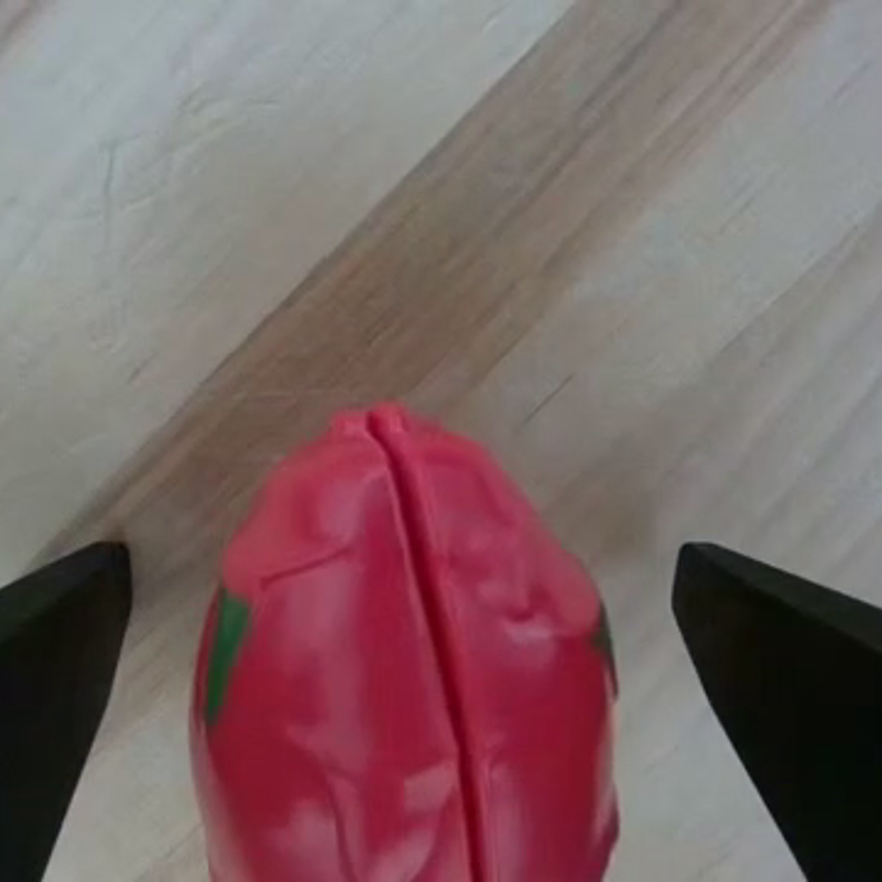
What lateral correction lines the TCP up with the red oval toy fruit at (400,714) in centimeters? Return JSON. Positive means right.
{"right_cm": -0.4}

